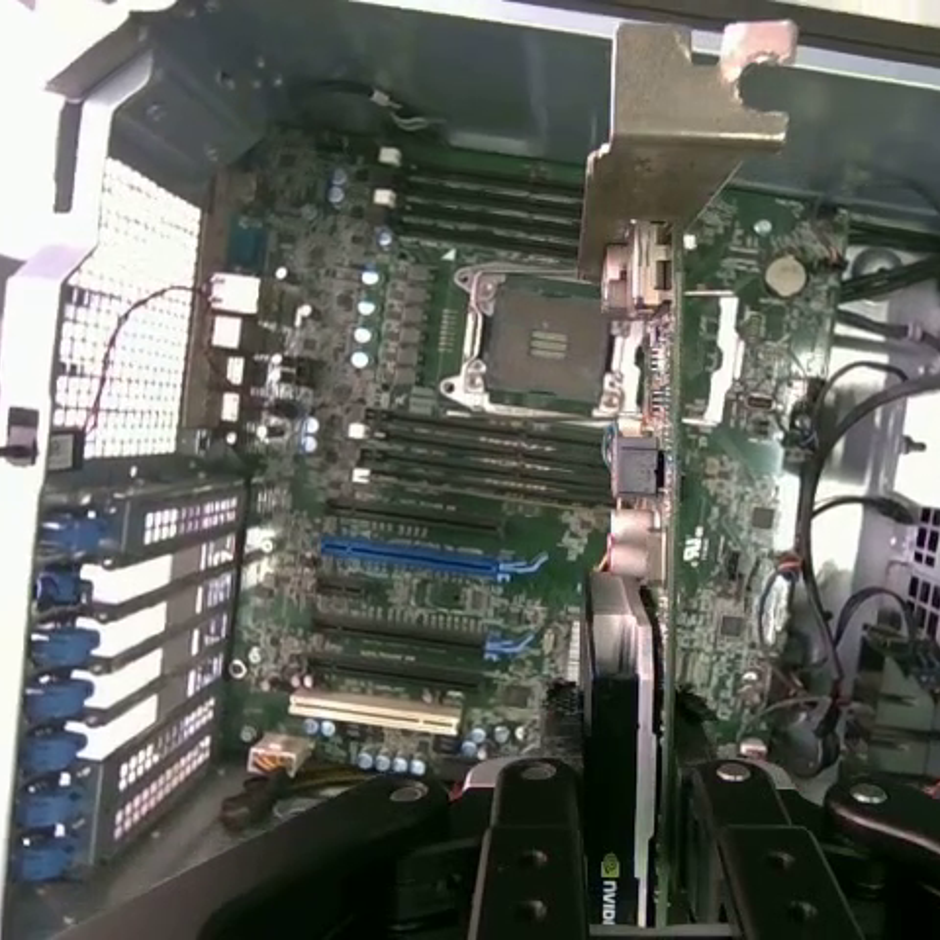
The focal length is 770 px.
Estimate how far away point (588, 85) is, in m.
0.287
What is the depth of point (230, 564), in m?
0.387
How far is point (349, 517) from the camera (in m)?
0.394
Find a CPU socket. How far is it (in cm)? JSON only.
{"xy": [545, 357], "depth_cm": 38.9}
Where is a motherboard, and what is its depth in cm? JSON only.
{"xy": [441, 406], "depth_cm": 39.1}
